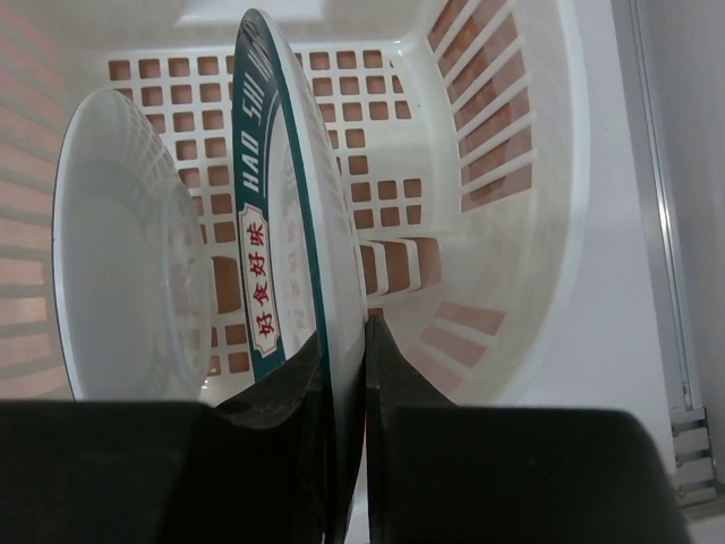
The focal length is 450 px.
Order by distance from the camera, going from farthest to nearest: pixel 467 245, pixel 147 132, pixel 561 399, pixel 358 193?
pixel 561 399 → pixel 358 193 → pixel 467 245 → pixel 147 132

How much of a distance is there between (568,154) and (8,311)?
12.11 inches

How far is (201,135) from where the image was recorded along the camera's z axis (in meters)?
0.341

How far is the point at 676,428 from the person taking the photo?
42.1cm

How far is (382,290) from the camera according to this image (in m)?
0.318

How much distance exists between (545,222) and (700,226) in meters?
0.296

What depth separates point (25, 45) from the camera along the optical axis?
0.277 m

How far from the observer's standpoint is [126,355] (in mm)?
163

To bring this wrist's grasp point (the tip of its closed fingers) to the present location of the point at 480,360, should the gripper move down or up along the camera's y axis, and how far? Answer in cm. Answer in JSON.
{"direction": "down", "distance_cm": 3.1}

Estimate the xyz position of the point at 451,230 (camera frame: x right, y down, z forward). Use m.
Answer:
(0.061, -0.029, 0.343)

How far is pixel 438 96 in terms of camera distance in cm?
35.2

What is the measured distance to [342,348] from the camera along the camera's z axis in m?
0.101

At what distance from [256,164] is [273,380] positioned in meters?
0.158

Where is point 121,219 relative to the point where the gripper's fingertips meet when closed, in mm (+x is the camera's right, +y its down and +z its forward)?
(-91, -38, 20)

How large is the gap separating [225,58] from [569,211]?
28.3 centimetres

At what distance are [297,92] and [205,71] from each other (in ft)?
0.929

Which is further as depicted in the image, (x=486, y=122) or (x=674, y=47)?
(x=674, y=47)

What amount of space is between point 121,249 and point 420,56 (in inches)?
11.09

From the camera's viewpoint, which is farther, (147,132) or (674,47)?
(674,47)

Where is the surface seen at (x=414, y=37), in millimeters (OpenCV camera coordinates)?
(33, -183, 350)

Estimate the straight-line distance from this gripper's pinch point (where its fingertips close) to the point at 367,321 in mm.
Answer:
16

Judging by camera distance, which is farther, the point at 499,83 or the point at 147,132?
the point at 499,83

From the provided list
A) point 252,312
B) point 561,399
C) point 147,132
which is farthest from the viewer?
point 561,399

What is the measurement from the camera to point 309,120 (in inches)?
4.30

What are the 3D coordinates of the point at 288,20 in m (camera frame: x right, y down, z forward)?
(-0.063, -0.186, 0.332)

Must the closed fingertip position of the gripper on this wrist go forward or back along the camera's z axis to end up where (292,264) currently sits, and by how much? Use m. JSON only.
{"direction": "forward", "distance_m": 0.069}

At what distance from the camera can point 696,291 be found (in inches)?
16.72
